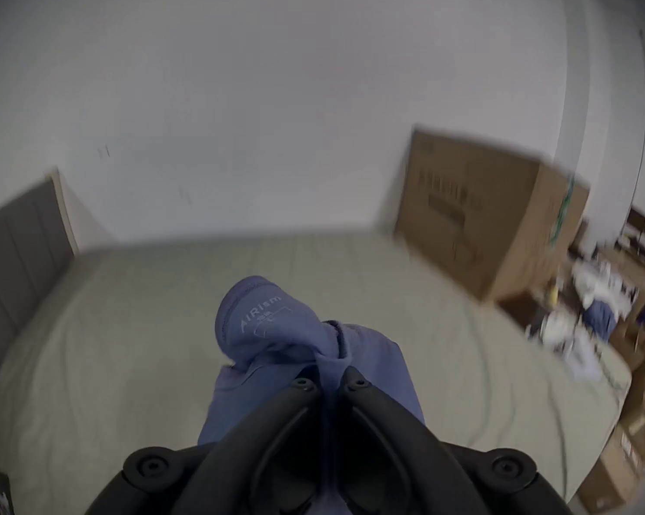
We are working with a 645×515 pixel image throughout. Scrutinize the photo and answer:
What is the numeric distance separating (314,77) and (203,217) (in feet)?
2.148

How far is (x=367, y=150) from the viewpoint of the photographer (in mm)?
918

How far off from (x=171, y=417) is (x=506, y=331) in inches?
31.73

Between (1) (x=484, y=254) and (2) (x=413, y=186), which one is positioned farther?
(2) (x=413, y=186)

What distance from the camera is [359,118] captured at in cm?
83.9

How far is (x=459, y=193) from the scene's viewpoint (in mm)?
734

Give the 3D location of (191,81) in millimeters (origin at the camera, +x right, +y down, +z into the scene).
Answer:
(-437, -582, 608)

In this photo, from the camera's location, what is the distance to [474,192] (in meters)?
0.669

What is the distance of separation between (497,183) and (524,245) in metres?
0.195

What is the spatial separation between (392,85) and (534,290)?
3.230 ft

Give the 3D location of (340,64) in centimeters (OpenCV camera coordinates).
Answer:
(5.9, -68.9, 70.8)

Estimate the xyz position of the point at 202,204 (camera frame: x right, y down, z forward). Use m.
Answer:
(-0.447, -0.198, 0.845)

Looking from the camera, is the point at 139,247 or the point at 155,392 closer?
the point at 155,392

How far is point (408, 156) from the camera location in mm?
977

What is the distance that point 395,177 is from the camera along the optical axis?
1017mm

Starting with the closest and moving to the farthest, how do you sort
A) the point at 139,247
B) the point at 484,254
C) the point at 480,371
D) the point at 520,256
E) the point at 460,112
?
the point at 480,371, the point at 520,256, the point at 484,254, the point at 139,247, the point at 460,112

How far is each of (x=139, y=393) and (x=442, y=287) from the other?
829 mm

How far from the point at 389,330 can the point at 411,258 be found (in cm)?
39.1

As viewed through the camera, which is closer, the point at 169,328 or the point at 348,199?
the point at 169,328

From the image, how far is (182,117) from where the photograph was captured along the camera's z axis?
2.181 feet

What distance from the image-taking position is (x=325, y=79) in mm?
729

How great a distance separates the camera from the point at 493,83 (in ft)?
2.732

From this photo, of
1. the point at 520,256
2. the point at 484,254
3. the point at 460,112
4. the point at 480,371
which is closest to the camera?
the point at 480,371
